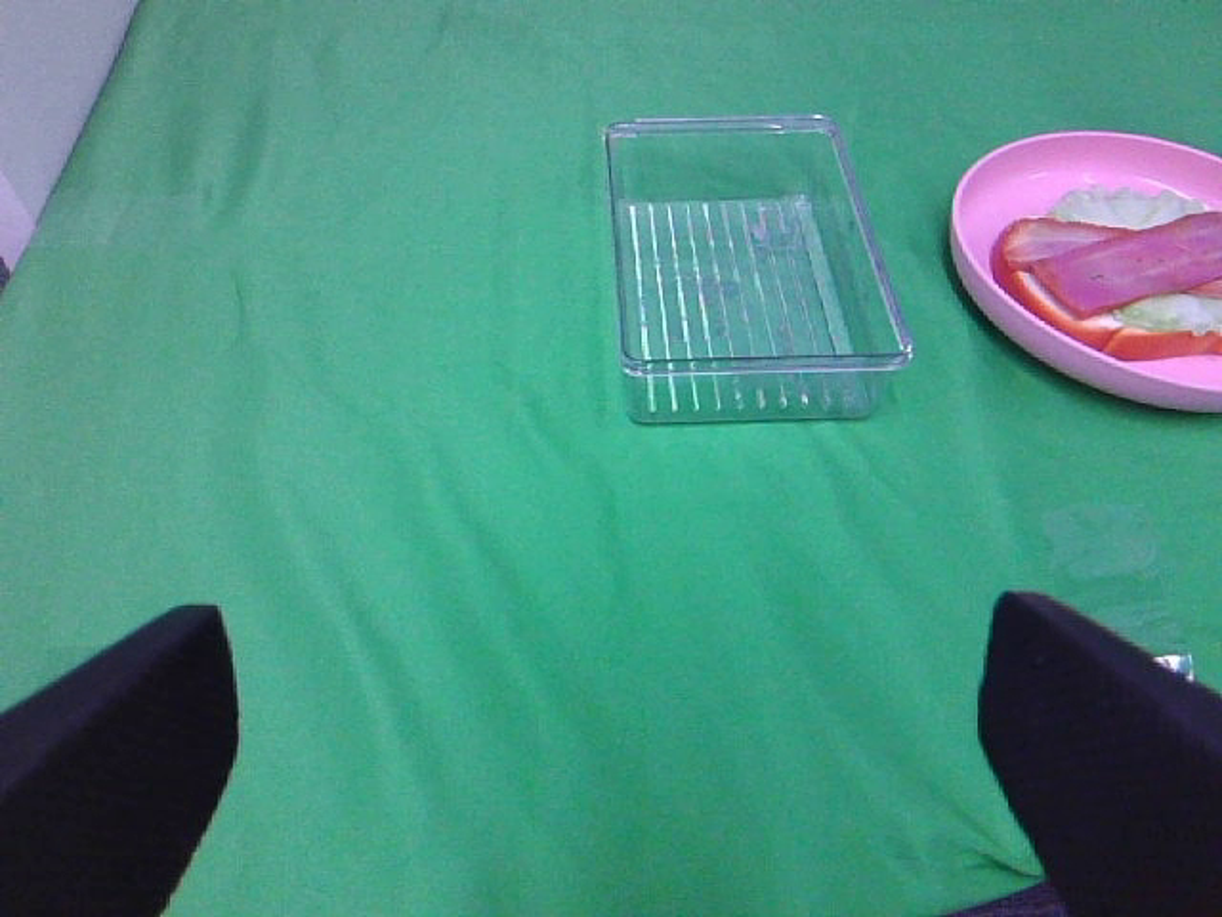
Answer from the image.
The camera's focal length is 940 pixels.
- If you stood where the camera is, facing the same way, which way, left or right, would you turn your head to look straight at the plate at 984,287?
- Right.
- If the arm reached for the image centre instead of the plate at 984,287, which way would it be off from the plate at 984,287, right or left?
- Left.
